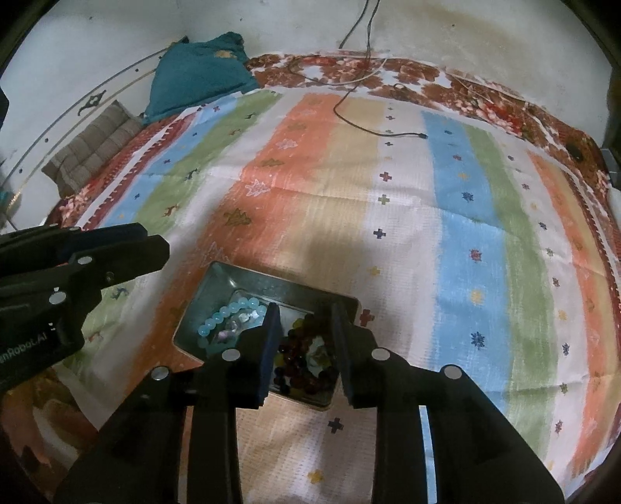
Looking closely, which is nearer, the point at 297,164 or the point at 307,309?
the point at 307,309

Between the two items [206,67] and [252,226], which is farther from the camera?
[206,67]

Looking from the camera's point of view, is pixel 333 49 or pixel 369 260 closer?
pixel 369 260

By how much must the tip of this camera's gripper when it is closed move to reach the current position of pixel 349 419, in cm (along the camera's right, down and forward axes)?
(3.5, 11.6, 5.0)

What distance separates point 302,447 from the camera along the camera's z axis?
0.539 feet

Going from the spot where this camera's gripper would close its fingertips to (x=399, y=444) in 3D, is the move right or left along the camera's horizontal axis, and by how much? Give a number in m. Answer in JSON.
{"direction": "right", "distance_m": 0.021}

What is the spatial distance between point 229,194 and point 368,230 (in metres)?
0.21

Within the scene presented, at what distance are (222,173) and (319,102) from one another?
0.33 metres

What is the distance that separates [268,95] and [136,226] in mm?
630

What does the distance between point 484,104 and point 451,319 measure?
0.77m

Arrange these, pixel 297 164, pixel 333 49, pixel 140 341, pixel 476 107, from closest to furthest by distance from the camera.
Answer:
pixel 140 341, pixel 297 164, pixel 476 107, pixel 333 49

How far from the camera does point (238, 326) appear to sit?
0.23 metres

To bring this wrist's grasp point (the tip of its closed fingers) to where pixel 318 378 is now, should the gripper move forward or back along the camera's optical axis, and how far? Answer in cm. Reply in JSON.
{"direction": "forward", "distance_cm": 7.5}

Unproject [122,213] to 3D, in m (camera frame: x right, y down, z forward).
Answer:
(-0.369, -0.078, 0.358)

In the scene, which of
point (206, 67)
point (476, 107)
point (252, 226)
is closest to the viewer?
point (252, 226)

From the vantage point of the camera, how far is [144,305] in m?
0.24

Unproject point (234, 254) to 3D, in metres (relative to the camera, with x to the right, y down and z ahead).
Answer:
(-0.093, 0.001, 0.287)

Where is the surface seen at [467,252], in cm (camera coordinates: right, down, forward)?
(20.8, -0.1, 26.5)

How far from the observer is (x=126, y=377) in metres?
0.19

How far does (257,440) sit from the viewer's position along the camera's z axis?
0.17m

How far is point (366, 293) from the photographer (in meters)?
0.25

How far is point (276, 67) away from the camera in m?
0.69

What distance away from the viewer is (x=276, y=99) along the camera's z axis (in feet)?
1.79

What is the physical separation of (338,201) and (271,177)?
11.6 centimetres

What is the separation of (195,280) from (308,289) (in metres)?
0.15

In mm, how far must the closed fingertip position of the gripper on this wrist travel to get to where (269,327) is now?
38

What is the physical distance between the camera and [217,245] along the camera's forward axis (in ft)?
0.96
